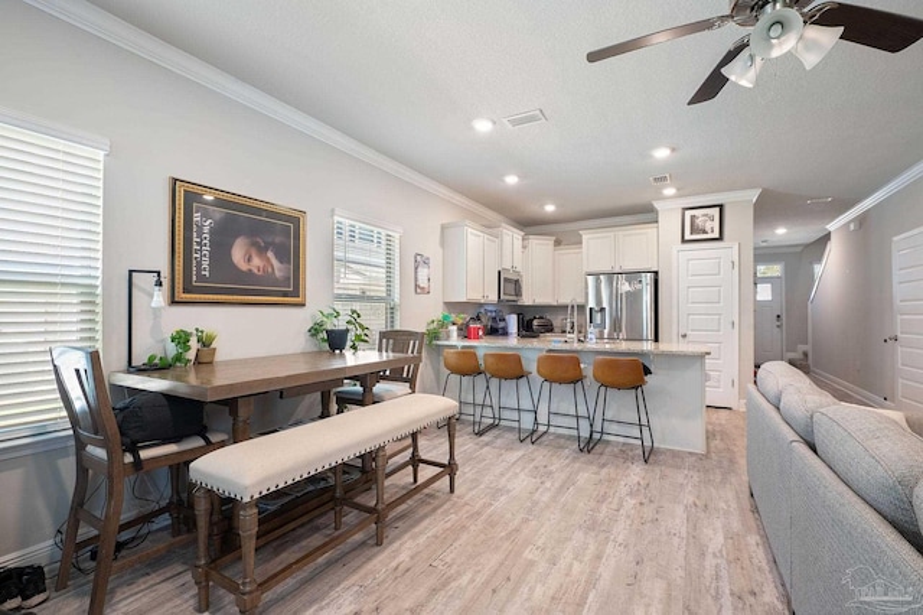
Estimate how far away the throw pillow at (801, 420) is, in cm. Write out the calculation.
Endpoints: (823, 390), (798, 436)
Real size ≈ 22.6 cm
Size in pixels = √((823 - 798)² + (436 - 390)²) = 52 px
Focal length ≈ 410 px
Distance = focal length · real size / size in pixels = 410 · 22.6 / 52 = 178.2 cm
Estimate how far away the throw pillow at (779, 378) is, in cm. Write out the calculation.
Endpoints: (760, 392), (798, 369)
Real size ≈ 25.5 cm
Size in pixels = √((798 - 760)² + (392 - 369)²) = 44 px
Distance = focal length · real size / size in pixels = 410 · 25.5 / 44 = 237.6 cm
